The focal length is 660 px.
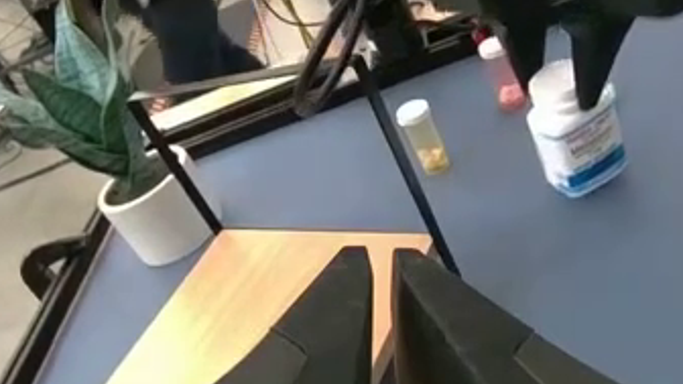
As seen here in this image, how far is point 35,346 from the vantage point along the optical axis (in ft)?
1.949

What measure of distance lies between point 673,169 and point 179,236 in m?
0.413

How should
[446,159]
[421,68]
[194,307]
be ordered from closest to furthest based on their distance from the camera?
[194,307] < [446,159] < [421,68]

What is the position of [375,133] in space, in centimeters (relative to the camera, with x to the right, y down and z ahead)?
(3.2, -5.8, 64.9)

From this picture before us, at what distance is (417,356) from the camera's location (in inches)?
3.36

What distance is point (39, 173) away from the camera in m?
3.621

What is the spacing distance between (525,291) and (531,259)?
0.028 meters

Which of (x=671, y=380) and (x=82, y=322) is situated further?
(x=82, y=322)

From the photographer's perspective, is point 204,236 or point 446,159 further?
point 204,236

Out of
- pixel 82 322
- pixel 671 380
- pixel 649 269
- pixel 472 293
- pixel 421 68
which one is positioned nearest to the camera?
pixel 472 293

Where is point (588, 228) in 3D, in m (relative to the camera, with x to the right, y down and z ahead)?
(0.163, 0.024, 0.441)

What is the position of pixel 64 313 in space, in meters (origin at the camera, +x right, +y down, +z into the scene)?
(-0.269, 0.118, 0.633)

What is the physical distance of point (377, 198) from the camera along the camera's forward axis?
56.7cm

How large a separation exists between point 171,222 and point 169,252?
34mm

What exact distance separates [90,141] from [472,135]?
33.5 centimetres

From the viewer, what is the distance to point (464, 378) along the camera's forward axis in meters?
0.068

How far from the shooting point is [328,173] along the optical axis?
627 mm

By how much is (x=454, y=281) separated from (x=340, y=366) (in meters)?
0.030

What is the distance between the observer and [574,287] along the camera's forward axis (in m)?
0.410

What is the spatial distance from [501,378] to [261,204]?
580 mm

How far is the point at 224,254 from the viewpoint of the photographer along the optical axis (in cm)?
51.5

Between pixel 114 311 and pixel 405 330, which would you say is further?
pixel 114 311

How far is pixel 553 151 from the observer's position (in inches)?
17.05
